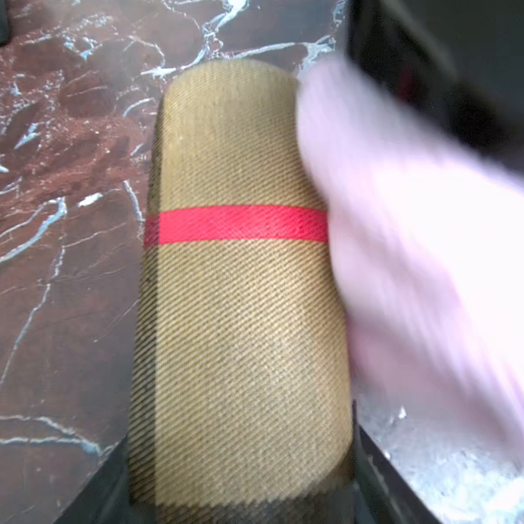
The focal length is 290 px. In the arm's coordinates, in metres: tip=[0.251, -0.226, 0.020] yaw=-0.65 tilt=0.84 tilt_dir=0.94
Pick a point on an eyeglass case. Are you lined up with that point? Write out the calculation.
Eyeglass case: pixel (242, 318)
Going straight down, the gripper lands at: (245, 421)
Error right in the picture ≈ 0.000 m
Error up in the picture ≈ 0.026 m
Picture right, in the arm's axes = (cos(yaw), sin(yaw)) = (cos(-0.65), sin(-0.65)) = (0.796, -0.605)
Picture up, in the arm's axes = (-sin(yaw), cos(yaw)) = (0.605, 0.796)
Move = error right × picture right + error up × picture up = 0.000 × (0.796, -0.605) + 0.026 × (0.605, 0.796) = (0.016, 0.021) m
Goal = tip + move = (0.251, -0.226) + (0.016, 0.021) = (0.267, -0.205) m
Distance to move = √(0.016² + 0.021²) = 0.026 m
Lined up (within 0.02 m)? 0.026 ≥ 0.02, so no
